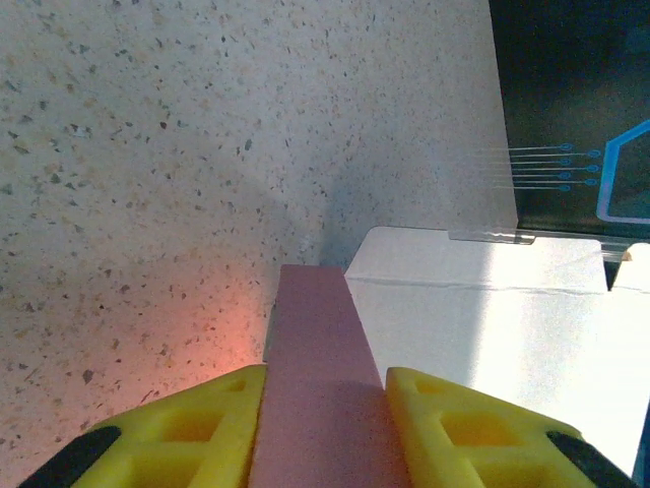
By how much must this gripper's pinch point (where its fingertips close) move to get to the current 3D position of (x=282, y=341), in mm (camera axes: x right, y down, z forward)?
(-12, -10, 6)

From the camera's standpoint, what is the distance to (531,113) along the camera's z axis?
597 mm

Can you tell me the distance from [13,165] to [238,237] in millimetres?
84

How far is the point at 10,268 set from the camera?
0.342 feet

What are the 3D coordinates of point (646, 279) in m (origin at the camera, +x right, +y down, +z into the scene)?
(0.165, 0.018, 0.201)

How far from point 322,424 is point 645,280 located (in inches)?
8.29

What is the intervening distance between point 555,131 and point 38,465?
2.312 ft

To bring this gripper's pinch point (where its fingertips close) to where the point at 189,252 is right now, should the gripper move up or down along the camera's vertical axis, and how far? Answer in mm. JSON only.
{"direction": "up", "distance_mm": 31}

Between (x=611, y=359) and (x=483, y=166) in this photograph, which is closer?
(x=611, y=359)

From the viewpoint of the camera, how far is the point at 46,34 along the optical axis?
105 mm

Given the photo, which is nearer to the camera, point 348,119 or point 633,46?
point 348,119

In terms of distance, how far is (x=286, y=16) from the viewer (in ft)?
0.600

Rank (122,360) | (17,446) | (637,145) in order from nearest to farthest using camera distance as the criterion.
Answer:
(17,446) → (122,360) → (637,145)

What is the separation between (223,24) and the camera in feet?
0.504

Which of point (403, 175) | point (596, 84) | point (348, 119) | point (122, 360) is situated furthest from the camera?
point (596, 84)

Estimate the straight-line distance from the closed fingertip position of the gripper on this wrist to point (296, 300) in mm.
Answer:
40

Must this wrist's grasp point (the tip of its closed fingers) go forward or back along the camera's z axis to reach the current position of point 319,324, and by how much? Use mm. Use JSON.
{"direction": "forward", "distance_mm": 19}

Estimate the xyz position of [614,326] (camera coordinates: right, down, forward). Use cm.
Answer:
(15.0, 4.3, 20.3)

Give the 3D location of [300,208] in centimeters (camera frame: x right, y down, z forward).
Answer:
(-1.3, -1.8, 20.6)

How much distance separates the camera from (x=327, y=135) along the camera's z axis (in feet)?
0.724

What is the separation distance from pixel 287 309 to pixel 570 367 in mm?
167

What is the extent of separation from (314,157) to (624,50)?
1.594 ft

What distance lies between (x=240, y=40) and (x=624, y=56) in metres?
0.531

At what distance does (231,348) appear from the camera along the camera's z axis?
6.89 inches

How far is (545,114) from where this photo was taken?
1.934ft

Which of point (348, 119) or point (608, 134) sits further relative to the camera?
point (608, 134)

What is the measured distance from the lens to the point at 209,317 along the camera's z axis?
0.163 meters
